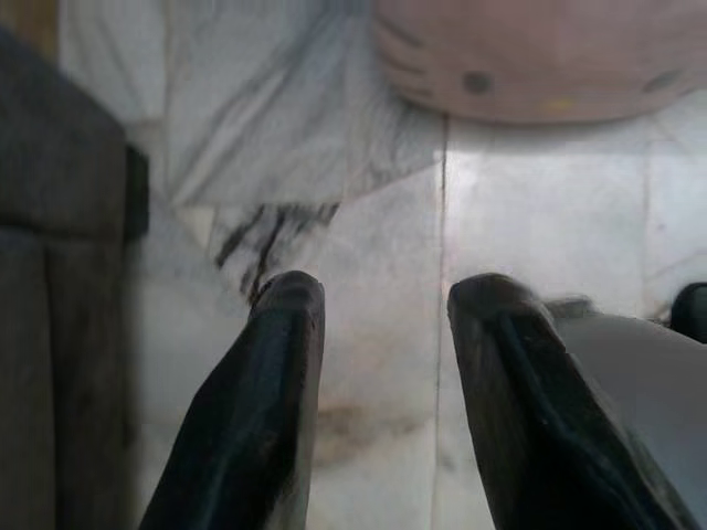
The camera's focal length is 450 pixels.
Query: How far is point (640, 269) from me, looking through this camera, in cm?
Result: 58 cm
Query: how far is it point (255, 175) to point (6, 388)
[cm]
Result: 39 cm
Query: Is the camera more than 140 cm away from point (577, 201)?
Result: No
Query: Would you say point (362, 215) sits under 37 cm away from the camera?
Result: No
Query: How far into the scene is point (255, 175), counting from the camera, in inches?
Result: 26 in
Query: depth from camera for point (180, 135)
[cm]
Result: 69 cm
